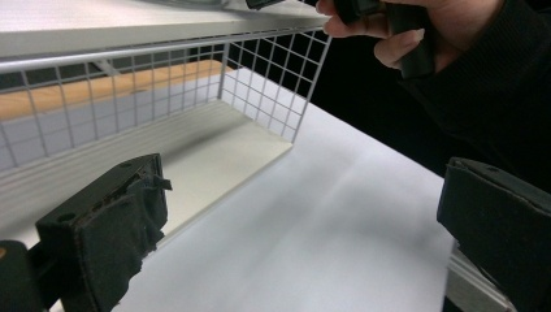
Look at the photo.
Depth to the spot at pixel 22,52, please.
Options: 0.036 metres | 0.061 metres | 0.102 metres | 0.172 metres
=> 0.102 metres
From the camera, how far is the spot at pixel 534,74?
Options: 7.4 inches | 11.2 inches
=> 7.4 inches
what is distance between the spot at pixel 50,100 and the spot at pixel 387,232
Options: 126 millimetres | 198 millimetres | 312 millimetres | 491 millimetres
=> 491 millimetres
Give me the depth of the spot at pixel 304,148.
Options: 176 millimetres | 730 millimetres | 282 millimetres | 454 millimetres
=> 454 millimetres
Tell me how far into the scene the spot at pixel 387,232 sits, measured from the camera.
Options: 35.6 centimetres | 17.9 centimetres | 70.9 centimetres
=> 35.6 centimetres
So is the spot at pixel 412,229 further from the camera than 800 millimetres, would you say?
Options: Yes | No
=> No
